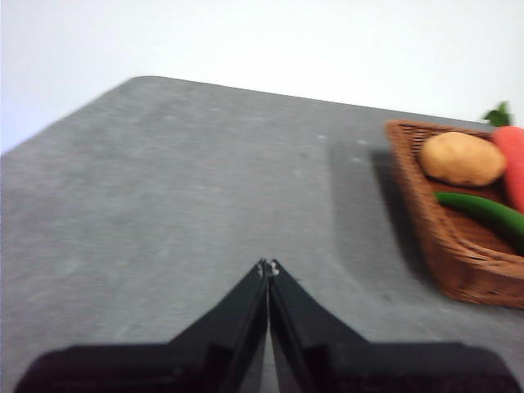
> How far does the pepper near (483, 212) sit to either side of the jaws in centimeters? Roughly is fine. Write numbers in words.
right twenty-two centimetres
> Robot, how far are your fingertips from the brown wicker basket near (425, 222) in centimeters? Roughly is fine. Write numbers in words.
twenty-two centimetres
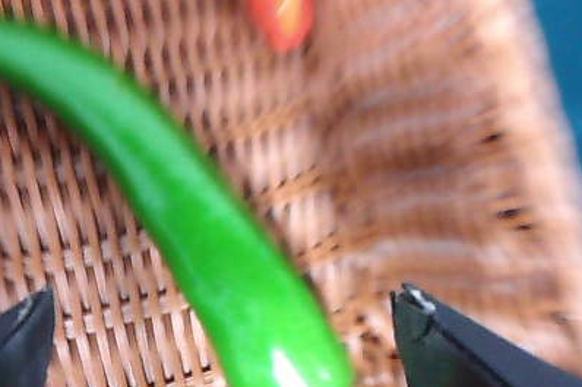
> Robot, how far are your fingertips from the pepper near (174, 203) in centimeters? Roughly is fine. Write numbers in words.
four centimetres
